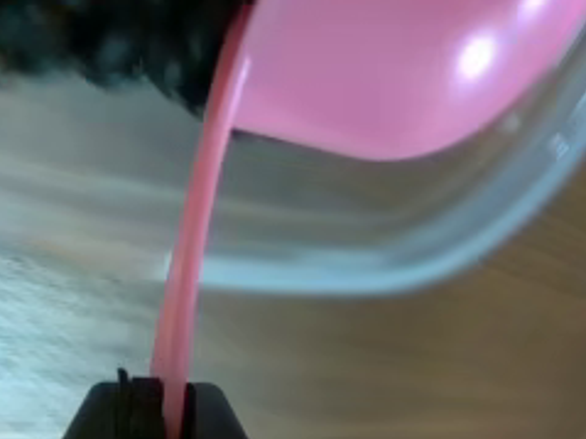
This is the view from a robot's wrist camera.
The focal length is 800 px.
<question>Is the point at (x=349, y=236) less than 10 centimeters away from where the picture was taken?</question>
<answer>No.</answer>
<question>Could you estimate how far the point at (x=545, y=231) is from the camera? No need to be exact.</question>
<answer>About 34 centimeters.</answer>
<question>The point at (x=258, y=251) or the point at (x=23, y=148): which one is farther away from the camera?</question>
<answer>The point at (x=258, y=251).</answer>
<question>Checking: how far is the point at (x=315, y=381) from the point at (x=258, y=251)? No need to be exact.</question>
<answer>About 8 centimeters.</answer>
